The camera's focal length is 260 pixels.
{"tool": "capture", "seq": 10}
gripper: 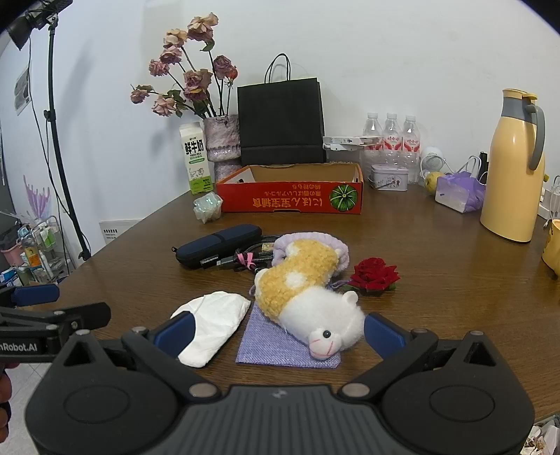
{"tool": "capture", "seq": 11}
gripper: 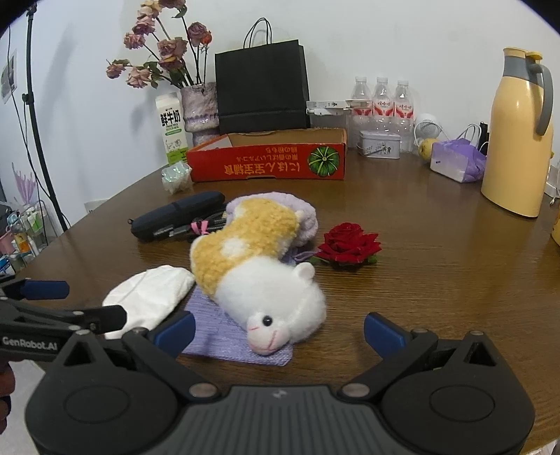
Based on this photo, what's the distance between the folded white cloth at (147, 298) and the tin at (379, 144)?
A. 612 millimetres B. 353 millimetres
A
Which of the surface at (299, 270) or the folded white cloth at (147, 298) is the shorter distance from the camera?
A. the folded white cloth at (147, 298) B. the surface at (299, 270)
B
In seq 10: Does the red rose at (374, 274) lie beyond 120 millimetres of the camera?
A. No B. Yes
B
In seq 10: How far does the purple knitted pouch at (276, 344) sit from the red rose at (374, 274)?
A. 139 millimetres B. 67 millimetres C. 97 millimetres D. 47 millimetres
A
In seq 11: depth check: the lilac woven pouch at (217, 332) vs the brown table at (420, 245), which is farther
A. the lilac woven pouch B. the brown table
B
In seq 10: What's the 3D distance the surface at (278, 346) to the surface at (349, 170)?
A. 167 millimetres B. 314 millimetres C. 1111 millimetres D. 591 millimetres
D
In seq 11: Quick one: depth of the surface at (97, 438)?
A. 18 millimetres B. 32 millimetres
B
